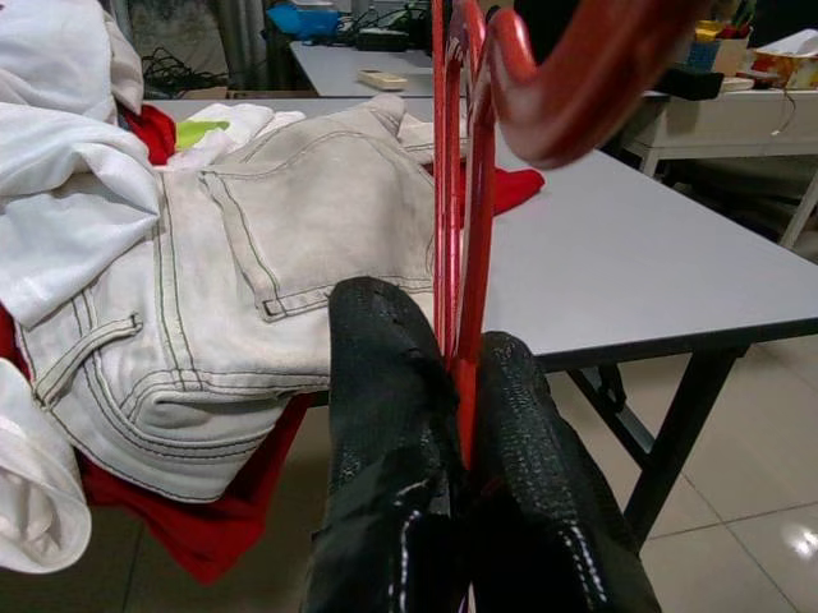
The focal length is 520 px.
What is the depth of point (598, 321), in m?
0.341
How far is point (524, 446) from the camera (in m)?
0.064
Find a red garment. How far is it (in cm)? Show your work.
Location: (155, 128)
Edge pixels: (141, 108), (170, 155)
Size in pixels = √((170 − 141)² + (155 − 108)²) = 55 px
Physical size ≈ 4.6 cm
Depth = focal length × physical size ÷ size in pixels = 520 × 4.6 ÷ 55 = 43.5 cm
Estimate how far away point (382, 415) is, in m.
0.064
